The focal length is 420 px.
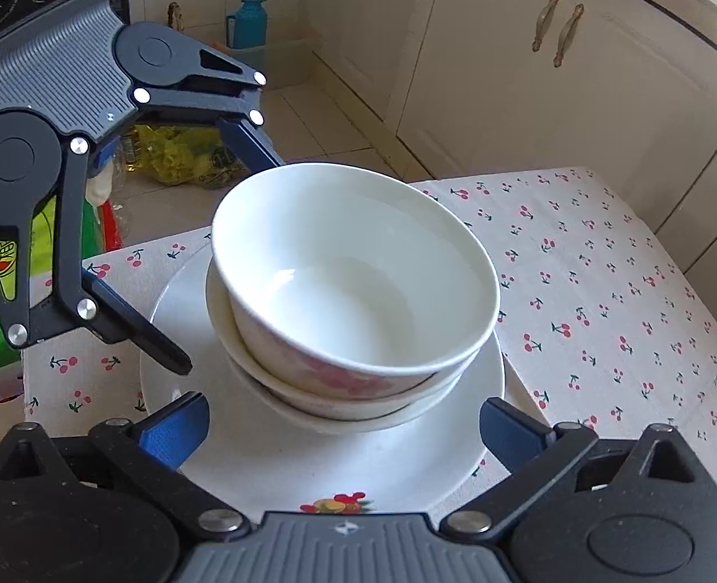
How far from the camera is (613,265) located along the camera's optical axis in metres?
0.35

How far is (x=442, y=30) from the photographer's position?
88.5cm

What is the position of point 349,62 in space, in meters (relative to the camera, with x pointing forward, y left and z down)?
(1.303, 0.025, -0.791)

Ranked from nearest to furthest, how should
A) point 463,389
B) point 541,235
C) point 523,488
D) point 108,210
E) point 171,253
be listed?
point 523,488
point 463,389
point 171,253
point 541,235
point 108,210

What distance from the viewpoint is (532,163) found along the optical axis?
807 millimetres

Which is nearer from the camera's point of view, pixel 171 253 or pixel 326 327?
pixel 326 327

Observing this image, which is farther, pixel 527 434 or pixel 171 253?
pixel 171 253

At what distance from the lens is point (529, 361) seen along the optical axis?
0.27 meters

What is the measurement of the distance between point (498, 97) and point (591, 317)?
2.268 feet

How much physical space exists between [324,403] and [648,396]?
11.08 inches

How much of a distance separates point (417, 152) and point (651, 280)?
898 mm

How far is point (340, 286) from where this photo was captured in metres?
0.16

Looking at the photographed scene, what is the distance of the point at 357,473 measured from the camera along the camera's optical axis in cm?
19.1

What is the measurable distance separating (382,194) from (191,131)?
104.6cm

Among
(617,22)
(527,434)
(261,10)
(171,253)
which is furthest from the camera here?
(261,10)

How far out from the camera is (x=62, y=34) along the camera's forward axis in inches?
4.77

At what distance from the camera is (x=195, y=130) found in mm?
1018

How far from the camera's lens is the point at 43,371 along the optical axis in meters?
0.20

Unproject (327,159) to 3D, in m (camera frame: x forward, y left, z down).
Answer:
(1.264, 0.096, -0.409)

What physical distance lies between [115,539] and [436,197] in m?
0.35

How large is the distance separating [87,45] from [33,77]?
3.1 centimetres

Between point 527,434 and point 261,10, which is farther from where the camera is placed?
point 261,10

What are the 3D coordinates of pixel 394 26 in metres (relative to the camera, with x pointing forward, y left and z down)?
(1.033, -0.108, -0.755)
